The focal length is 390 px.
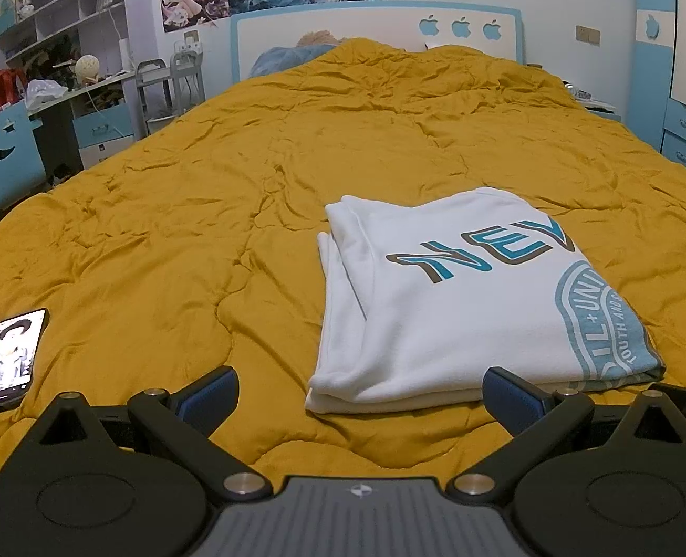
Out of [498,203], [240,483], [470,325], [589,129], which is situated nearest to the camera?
[240,483]

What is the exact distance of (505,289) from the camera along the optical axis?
0.893 feet

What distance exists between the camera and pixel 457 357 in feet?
0.709

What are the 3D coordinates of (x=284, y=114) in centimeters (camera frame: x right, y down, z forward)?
(-18.4, -51.0, 113.4)

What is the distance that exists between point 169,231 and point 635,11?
8.447 ft

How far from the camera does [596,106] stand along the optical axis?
143.6cm

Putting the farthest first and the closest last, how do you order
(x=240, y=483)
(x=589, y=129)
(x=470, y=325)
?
(x=589, y=129) > (x=470, y=325) > (x=240, y=483)

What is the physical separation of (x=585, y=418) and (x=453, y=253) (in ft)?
0.867

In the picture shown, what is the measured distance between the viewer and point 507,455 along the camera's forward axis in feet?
0.218

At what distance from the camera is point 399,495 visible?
0.058 metres

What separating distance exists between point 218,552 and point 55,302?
0.421 m

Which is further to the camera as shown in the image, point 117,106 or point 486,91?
point 117,106

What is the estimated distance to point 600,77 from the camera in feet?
5.484

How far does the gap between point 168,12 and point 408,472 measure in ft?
8.251

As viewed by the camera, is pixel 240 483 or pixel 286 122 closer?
pixel 240 483

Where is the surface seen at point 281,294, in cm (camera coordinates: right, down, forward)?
(-5.2, 1.3, 32.7)

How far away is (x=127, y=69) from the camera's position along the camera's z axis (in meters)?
1.705

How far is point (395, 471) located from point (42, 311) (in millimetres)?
385

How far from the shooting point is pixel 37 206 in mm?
565

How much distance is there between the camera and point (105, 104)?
1.718 m

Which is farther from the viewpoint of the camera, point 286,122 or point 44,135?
point 44,135

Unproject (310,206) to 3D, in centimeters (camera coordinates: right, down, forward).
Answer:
(-4.4, -9.6, 51.4)

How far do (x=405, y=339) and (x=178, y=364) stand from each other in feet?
0.517
